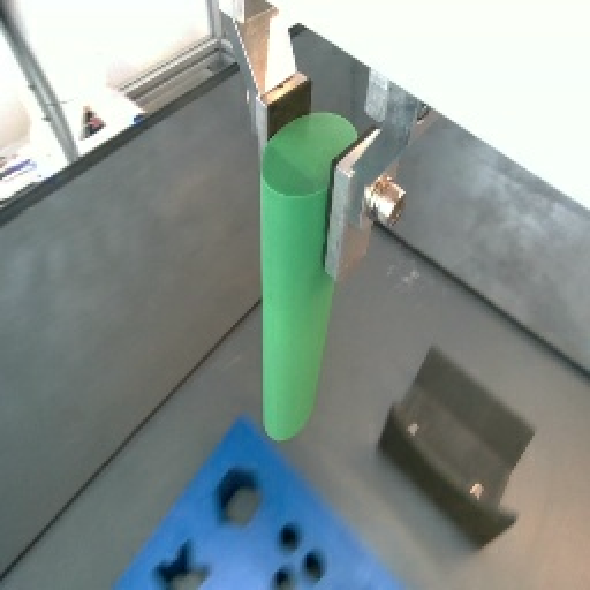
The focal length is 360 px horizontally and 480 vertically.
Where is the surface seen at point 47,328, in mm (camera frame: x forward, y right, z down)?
(365, -246, 24)

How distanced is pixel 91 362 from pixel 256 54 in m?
0.355

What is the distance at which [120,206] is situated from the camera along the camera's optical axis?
40.5 cm

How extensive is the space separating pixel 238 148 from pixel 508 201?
36.3 cm

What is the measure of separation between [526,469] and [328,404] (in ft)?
0.719

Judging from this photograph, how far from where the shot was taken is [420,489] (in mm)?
376

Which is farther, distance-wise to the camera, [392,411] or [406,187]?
[406,187]

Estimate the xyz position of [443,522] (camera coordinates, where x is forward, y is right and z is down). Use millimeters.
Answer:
(364, 158, 171)

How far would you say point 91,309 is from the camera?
1.272 feet

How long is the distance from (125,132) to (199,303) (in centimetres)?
17.3

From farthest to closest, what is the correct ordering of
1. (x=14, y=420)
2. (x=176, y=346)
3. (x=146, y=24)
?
(x=146, y=24) > (x=176, y=346) > (x=14, y=420)

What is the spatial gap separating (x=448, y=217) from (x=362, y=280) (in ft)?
0.453

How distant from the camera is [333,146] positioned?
0.132 m

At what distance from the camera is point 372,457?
396 millimetres

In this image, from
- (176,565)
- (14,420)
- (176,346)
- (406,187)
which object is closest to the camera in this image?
(176,565)

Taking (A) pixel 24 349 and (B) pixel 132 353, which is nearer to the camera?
(A) pixel 24 349

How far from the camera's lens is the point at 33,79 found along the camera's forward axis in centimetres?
45.6

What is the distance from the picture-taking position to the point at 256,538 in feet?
1.033

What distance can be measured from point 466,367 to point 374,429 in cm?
13.8

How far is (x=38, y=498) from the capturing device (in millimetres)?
361

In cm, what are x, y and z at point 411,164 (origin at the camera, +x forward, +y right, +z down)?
(54.0, 18.5, -15.0)

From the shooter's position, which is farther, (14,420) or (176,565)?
(14,420)

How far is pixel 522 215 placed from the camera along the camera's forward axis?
0.467 m
